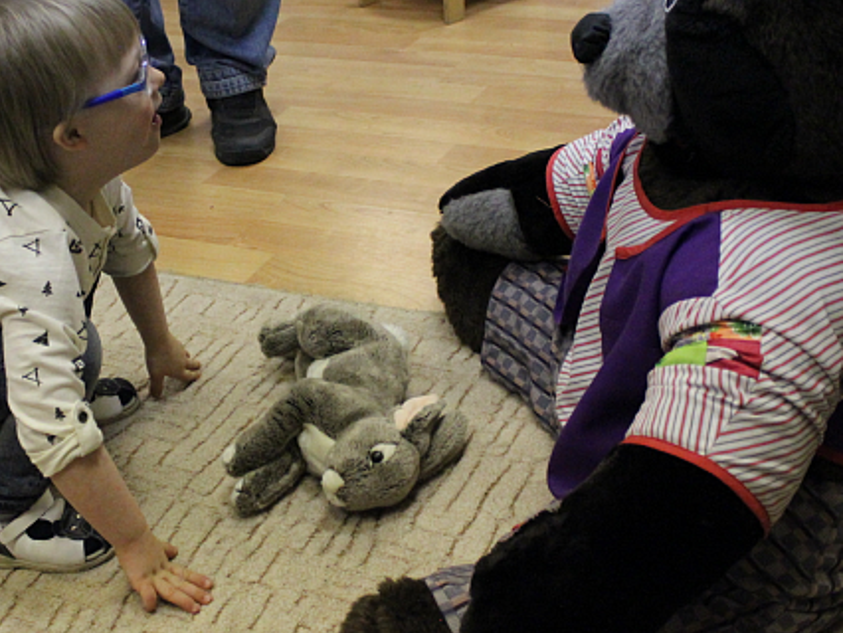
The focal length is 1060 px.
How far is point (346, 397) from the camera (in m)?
1.06
